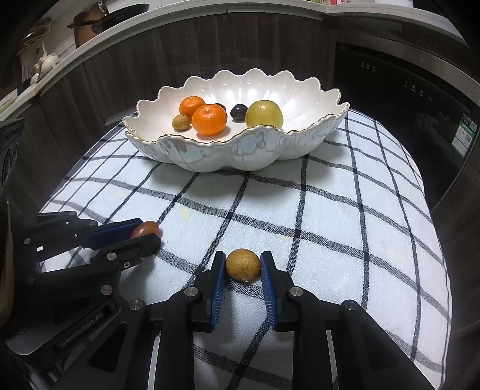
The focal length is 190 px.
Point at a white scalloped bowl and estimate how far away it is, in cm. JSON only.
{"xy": [312, 111], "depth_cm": 22.9}
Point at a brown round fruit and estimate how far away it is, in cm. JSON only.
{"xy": [242, 263], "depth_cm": 10.9}
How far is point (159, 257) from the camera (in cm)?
13.5
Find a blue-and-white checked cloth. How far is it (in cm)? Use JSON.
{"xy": [340, 215], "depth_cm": 14.8}
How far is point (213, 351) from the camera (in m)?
0.089
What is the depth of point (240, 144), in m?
0.124
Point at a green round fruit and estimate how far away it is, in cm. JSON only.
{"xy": [265, 112], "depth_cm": 19.8}
